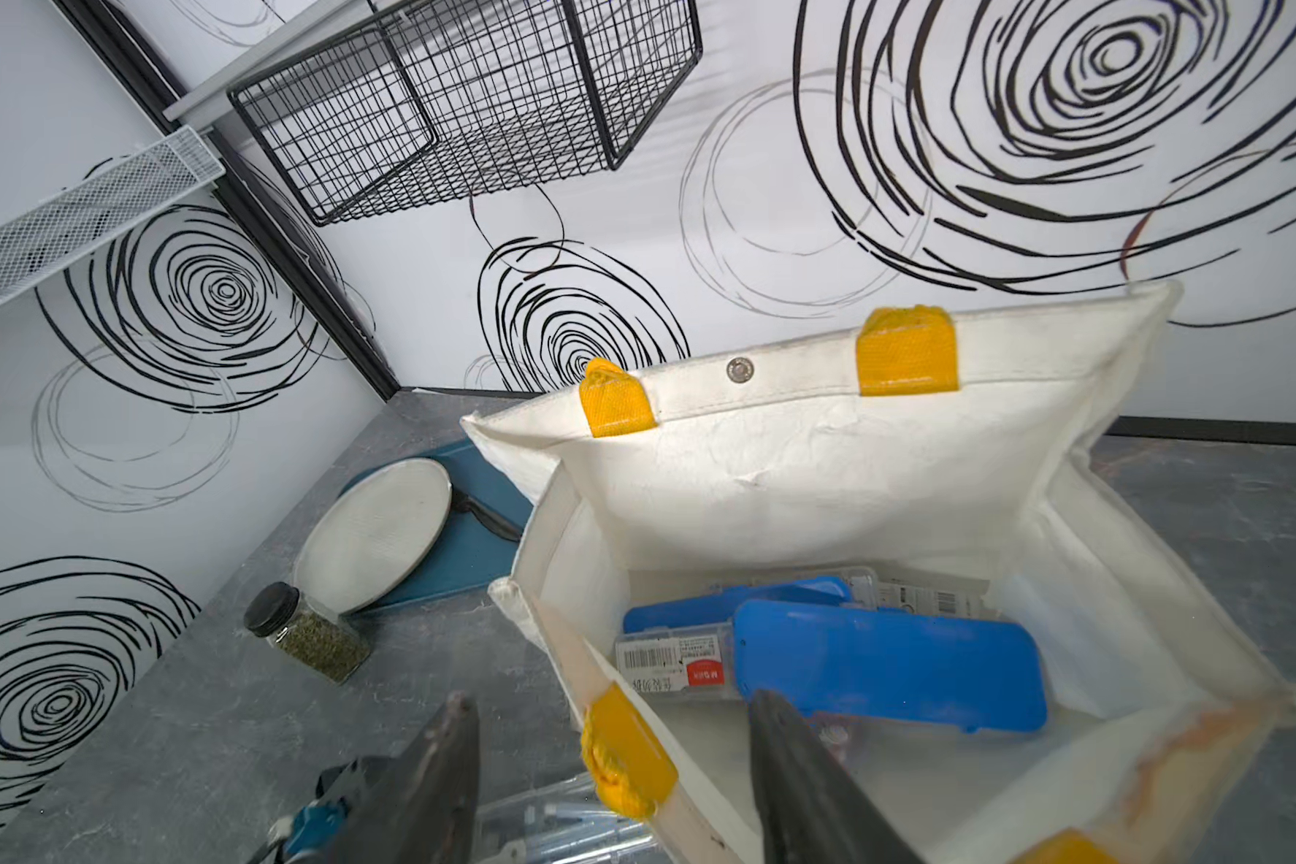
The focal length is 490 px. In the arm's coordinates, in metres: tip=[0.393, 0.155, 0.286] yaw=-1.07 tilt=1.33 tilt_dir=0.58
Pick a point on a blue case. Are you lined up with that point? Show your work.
Blue case: at (850, 662)
Going straight down, the gripper lands at: (711, 851)
Offset right in the picture ≈ 0.073 m
Offset up in the picture ≈ 0.085 m
Picture right, in the arm's axes = (cos(yaw), sin(yaw)) = (cos(-1.07), sin(-1.07)) = (0.480, -0.877)
Picture up, in the arm's axes = (-sin(yaw), cos(yaw)) = (0.877, 0.480)
Move = offset right * picture right + offset up * picture up = 0.073 * (0.480, -0.877) + 0.085 * (0.877, 0.480) = (0.110, -0.023) m
Target = tip + move = (0.393, 0.155) + (0.110, -0.023) = (0.503, 0.132) m
Distance to move = sqrt(0.110^2 + (-0.023)^2) = 0.112 m
Lined up (within 0.02 m)? 0.112 >= 0.02, so no
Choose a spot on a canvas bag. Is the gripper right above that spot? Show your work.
Canvas bag: at (894, 445)
Going straight down, the gripper lands at: (711, 851)
Offset right in the picture ≈ 0.112 m
Offset up in the picture ≈ 0.143 m
Picture right, in the arm's axes = (cos(yaw), sin(yaw)) = (cos(-1.07), sin(-1.07)) = (0.480, -0.877)
Picture up, in the arm's axes = (-sin(yaw), cos(yaw)) = (0.877, 0.480)
Move = offset right * picture right + offset up * picture up = 0.112 * (0.480, -0.877) + 0.143 * (0.877, 0.480) = (0.179, -0.030) m
Target = tip + move = (0.393, 0.155) + (0.179, -0.030) = (0.572, 0.125) m
Distance to move = sqrt(0.179^2 + (-0.030)^2) = 0.181 m
Lined up (within 0.02 m)? 0.181 >= 0.02, so no
